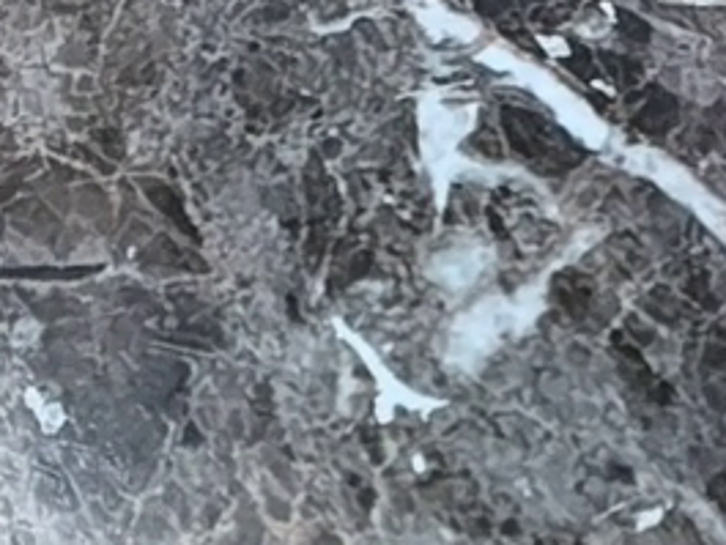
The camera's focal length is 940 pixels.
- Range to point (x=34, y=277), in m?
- About 0.129 metres.
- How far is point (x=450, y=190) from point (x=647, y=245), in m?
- About 0.028 metres.
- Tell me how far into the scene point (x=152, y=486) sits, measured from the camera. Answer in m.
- About 0.115 metres.
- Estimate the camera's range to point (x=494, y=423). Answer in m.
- About 0.113 metres.
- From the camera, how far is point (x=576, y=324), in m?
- About 0.117 metres.
